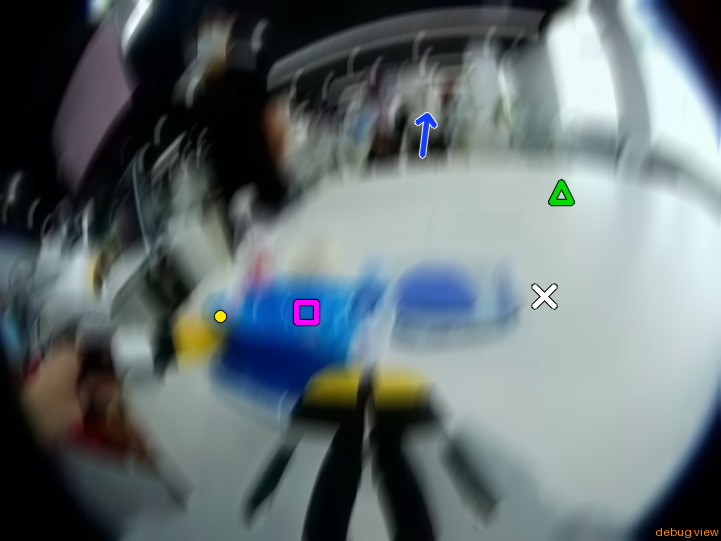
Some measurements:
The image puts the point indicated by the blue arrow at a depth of 2099 mm.
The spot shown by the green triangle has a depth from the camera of 462 mm.
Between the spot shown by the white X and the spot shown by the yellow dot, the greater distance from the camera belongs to the spot shown by the white X.
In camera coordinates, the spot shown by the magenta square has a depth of 164 mm.
